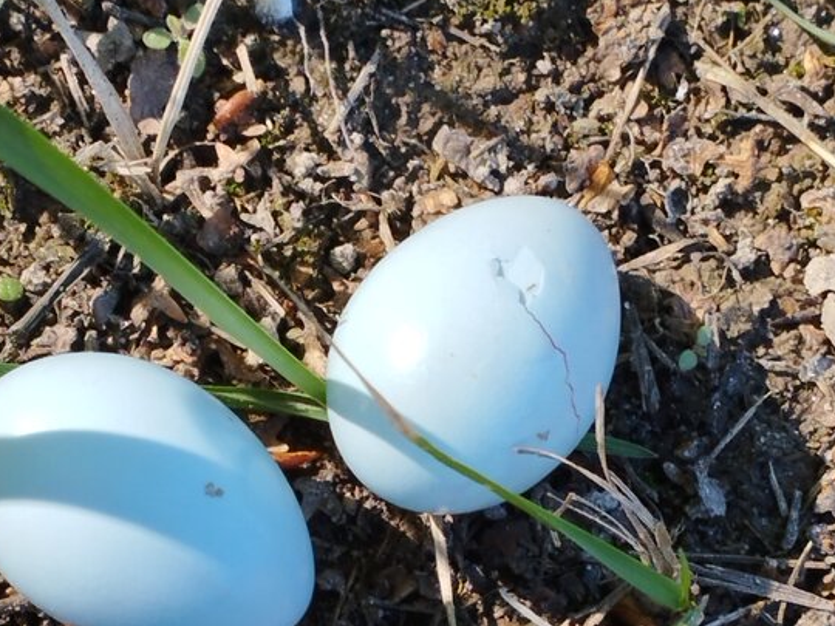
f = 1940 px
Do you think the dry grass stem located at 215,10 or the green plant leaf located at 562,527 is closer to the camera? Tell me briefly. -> Going with the green plant leaf.
